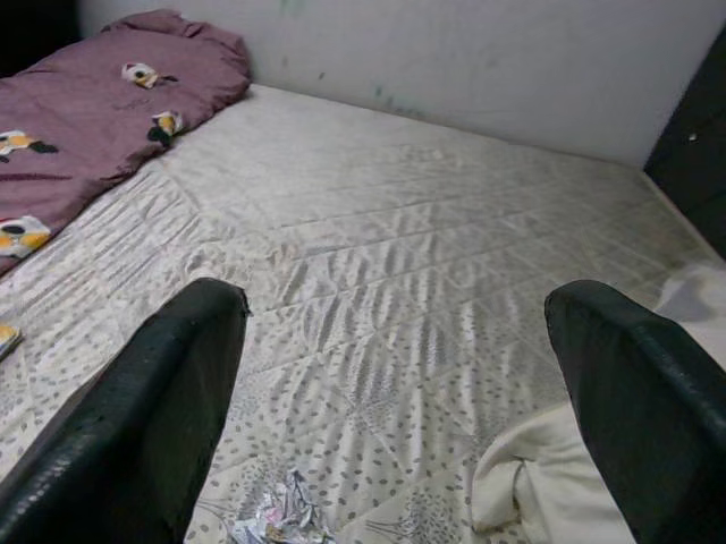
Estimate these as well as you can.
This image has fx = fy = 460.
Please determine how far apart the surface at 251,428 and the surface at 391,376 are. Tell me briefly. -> Roughly 18.1 cm.
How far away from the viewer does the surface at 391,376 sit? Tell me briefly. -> About 57.7 cm.
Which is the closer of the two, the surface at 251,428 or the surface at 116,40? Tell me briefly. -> The surface at 251,428.
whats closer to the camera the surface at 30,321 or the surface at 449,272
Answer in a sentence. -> That would be the surface at 30,321.
